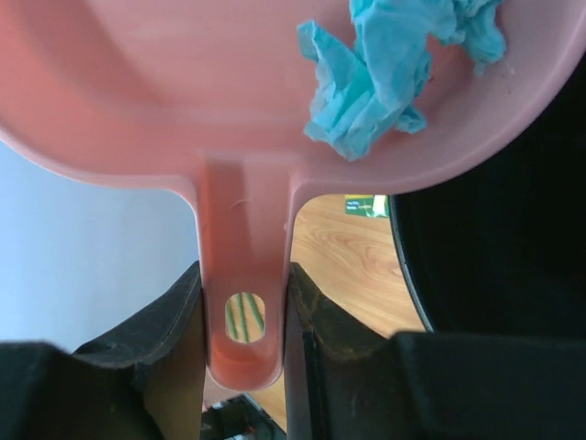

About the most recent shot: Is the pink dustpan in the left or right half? left
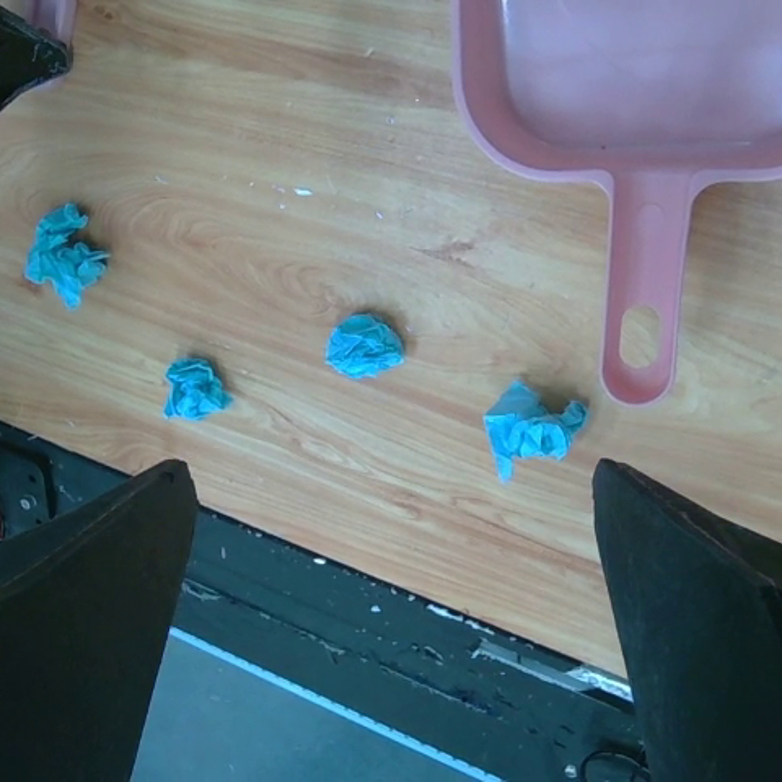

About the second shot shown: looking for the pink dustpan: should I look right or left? right
